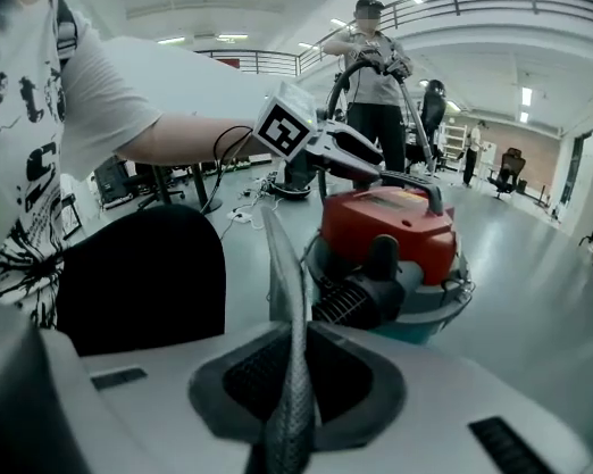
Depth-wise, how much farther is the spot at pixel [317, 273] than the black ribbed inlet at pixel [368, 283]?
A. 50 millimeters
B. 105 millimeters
B.

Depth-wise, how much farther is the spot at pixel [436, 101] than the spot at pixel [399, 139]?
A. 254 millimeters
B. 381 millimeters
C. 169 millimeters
A.

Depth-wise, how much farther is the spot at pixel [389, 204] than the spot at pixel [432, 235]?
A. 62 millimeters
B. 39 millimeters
A.

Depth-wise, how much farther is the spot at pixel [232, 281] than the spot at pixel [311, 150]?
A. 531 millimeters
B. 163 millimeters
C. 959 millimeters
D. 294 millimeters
A.

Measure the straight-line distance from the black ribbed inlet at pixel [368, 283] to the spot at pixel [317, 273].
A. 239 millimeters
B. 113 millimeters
B.

